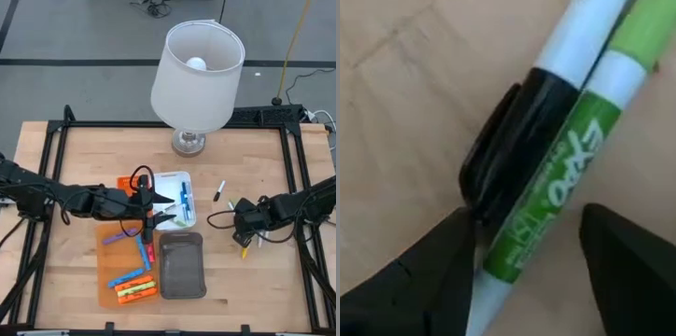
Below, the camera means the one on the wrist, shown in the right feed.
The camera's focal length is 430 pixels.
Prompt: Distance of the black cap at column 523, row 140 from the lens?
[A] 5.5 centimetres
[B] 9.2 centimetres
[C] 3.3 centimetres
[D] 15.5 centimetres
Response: [B] 9.2 centimetres

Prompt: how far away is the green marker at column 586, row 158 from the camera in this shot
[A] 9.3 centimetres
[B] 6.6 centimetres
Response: [A] 9.3 centimetres

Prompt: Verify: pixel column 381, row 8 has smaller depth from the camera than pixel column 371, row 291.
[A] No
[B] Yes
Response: [A] No

